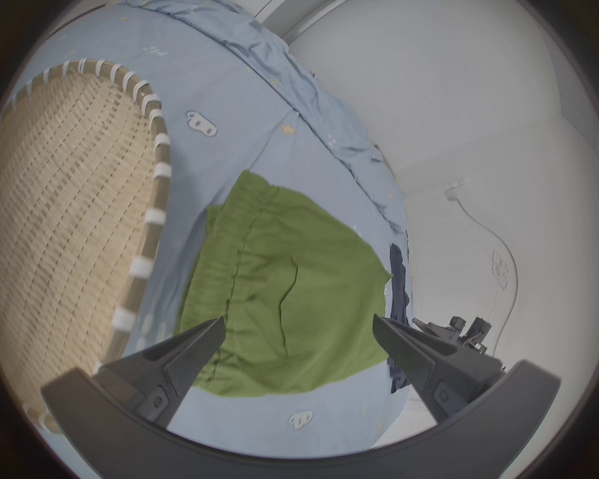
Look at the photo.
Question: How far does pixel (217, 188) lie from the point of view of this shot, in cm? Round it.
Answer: 17 cm

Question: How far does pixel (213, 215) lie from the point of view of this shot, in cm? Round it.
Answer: 14 cm

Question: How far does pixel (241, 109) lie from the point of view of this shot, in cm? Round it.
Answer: 23 cm

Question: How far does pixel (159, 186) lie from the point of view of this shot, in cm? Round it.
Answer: 7 cm

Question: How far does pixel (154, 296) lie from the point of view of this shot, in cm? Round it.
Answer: 10 cm

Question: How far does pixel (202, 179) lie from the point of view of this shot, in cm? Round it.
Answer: 16 cm

